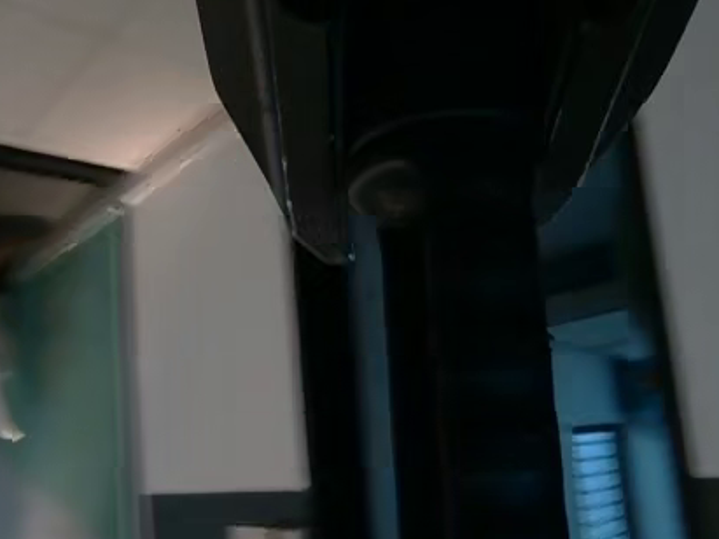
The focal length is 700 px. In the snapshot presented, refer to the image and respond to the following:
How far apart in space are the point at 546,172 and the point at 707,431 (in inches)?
29.51

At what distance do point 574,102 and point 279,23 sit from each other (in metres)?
0.032

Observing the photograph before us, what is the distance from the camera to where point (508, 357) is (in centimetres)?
6.6

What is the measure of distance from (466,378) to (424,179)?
0.067ft

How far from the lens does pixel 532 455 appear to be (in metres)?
0.065

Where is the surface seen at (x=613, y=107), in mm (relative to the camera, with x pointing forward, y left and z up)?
(76, -27, 17)

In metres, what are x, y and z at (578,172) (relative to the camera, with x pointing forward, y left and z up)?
(0.083, -0.025, 0.011)

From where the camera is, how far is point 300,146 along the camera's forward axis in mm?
74

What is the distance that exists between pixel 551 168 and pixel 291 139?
3.0 cm

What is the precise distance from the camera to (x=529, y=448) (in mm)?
65

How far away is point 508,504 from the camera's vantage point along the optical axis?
0.208 feet

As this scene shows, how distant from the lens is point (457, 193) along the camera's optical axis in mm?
70

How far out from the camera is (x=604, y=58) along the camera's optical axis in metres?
0.071

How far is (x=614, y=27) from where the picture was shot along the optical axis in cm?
6.8

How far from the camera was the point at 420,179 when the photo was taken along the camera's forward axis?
0.234 feet

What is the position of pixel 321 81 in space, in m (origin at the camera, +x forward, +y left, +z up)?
(0.067, 0.004, 0.018)

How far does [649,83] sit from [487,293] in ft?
0.095
